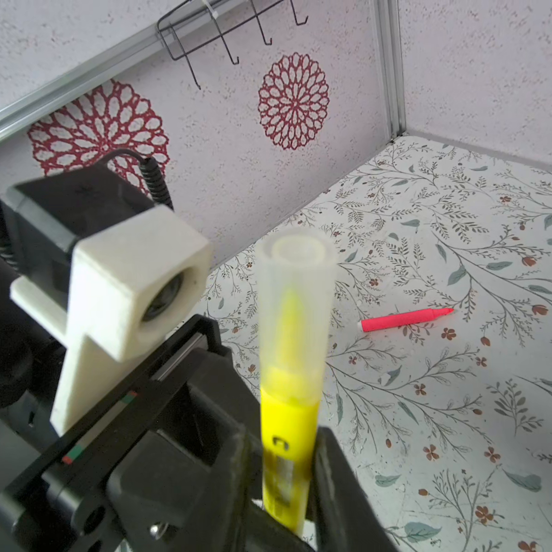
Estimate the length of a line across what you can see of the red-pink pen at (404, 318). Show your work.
Real size ≈ 12.4 cm
Opposite edges: (358, 326), (453, 310)
Size in the image = √((453 - 358)² + (326 - 310)²) = 96 px
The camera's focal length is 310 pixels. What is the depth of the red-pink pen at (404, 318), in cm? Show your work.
Depth = focal length × real size / size in the image = 310 × 12.4 / 96 = 40.0 cm
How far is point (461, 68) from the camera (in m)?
0.577
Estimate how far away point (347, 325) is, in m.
0.453
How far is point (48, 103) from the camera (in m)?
0.449
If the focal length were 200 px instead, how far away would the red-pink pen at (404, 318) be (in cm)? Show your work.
Depth = focal length × real size / size in the image = 200 × 12.4 / 96 = 25.8 cm
